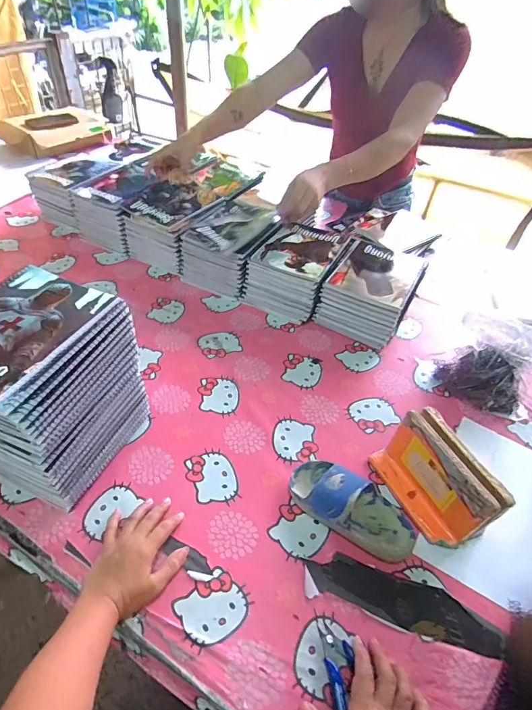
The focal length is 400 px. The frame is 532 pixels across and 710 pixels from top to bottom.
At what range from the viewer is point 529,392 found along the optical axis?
753 mm

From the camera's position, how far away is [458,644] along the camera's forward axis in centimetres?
46.4

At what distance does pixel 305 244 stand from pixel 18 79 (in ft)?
5.130

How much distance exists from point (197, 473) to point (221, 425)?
0.311 feet

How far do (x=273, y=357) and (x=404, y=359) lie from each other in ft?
0.857

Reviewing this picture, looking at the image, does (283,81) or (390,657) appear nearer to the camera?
(390,657)

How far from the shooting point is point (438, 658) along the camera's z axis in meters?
0.446

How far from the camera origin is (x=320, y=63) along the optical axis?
3.849 feet

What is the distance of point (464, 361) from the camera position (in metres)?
0.727

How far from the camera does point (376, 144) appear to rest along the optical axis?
0.982m

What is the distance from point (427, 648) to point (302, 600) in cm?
14.8

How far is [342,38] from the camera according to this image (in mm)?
1104

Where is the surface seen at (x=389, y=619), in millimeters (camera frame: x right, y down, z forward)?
(147, 318, 471)

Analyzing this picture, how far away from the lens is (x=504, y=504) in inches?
18.77

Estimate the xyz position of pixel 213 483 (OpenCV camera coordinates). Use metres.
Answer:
(-0.078, 0.191, 0.580)

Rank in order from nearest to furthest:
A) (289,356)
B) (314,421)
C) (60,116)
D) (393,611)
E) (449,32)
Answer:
(393,611) → (314,421) → (289,356) → (449,32) → (60,116)

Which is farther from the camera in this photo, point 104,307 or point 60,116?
point 60,116

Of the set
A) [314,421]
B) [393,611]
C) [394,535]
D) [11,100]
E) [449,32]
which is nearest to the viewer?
[393,611]

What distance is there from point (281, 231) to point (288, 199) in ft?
0.264

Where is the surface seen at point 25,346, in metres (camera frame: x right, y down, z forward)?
(-0.266, -0.009, 0.431)

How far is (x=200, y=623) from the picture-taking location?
1.466 feet

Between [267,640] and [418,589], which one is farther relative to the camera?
[418,589]

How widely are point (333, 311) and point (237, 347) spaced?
0.208m
